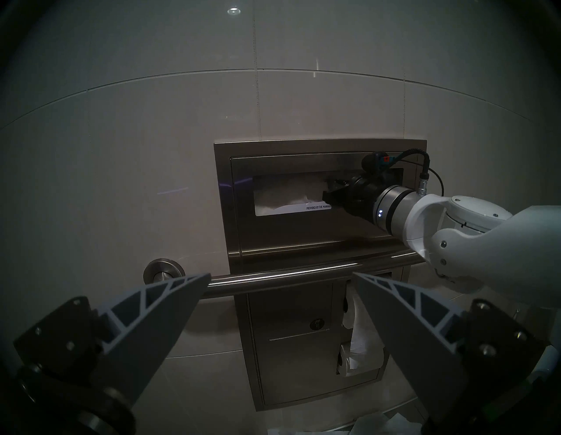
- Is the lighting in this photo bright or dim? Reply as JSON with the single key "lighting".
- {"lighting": "dim"}
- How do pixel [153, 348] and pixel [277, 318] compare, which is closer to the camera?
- Pixel [153, 348]
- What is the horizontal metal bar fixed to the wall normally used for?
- Holding on for support
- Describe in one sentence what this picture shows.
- A white robot arm with a black gripper reaches toward a metal dispenser set in a tiled wall, with a metal grab bar below it and another gripper's fingers in the foreground.
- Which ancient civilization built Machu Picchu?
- The Inca
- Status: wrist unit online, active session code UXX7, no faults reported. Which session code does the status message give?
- UXX7
